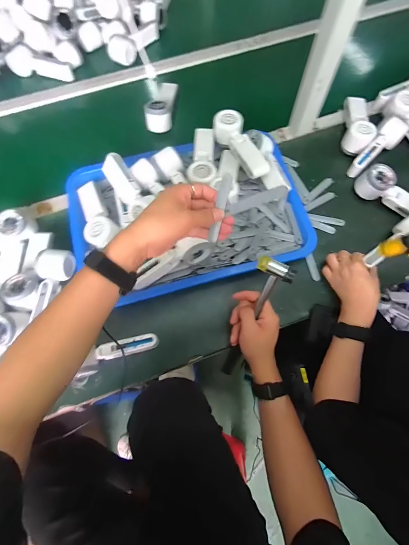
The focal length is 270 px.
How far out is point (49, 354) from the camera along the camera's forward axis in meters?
0.300

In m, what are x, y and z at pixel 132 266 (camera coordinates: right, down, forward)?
(-0.091, -0.008, 0.344)

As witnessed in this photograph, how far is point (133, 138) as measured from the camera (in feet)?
4.615

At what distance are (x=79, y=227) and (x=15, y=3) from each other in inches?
26.02

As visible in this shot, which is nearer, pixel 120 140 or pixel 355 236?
pixel 355 236

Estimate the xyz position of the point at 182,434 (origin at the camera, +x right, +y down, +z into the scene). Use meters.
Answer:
(-0.055, 0.401, 0.672)

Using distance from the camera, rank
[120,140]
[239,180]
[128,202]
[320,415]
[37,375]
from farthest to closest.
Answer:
1. [120,140]
2. [239,180]
3. [128,202]
4. [320,415]
5. [37,375]

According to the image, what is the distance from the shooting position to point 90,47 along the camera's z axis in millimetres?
797

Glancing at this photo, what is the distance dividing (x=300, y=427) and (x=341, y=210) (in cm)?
48.2

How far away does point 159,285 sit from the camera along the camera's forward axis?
20.70 inches

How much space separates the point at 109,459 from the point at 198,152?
715 millimetres

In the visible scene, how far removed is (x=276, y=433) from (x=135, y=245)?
35.5cm

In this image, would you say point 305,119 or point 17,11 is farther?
point 17,11

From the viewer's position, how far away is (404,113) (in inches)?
25.55

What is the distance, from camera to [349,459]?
39.0cm

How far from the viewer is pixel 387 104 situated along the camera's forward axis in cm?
67.3

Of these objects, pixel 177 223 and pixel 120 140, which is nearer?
pixel 177 223

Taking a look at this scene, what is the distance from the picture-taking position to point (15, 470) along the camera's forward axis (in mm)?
262

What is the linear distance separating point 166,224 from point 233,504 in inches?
25.00

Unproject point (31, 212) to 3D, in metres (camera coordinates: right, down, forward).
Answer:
(-0.382, -0.133, 0.600)

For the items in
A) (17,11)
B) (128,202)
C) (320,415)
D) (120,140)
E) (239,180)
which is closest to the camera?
(320,415)

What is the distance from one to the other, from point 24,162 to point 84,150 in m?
0.292

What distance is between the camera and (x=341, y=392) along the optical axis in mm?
435
